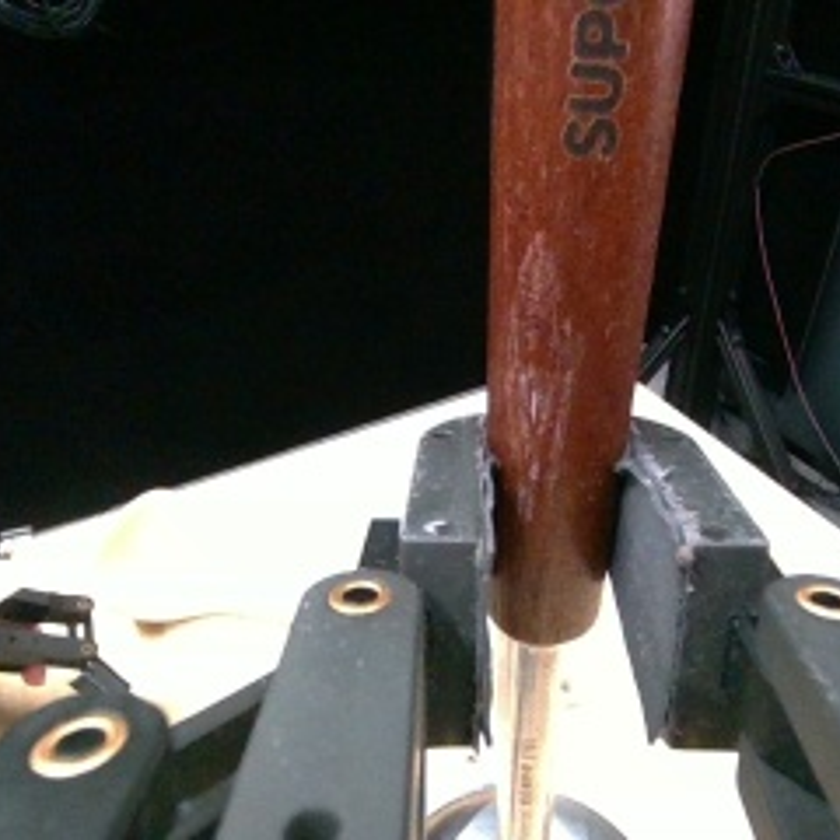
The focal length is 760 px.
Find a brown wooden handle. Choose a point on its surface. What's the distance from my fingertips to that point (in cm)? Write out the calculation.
Where the fingertips would meet: at (535, 464), depth ≈ 11.2 cm
Brown wooden handle: at (593, 57), depth ≈ 6.6 cm
Ahead = object depth - fingertip depth = 6.6 - 11.2 = -4.6 cm
Right of the fingertips ≈ 0.2 cm
Down from the fingertips ≈ -3.8 cm
Straight-line distance = sqrt(ahead^2 + right^2 + down^2) = sqrt((-4.6)^2 + 0.2^2 + (-3.8)^2) = 6.0 cm
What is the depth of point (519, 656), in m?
0.108
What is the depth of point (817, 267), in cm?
133.8
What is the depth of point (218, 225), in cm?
105.4
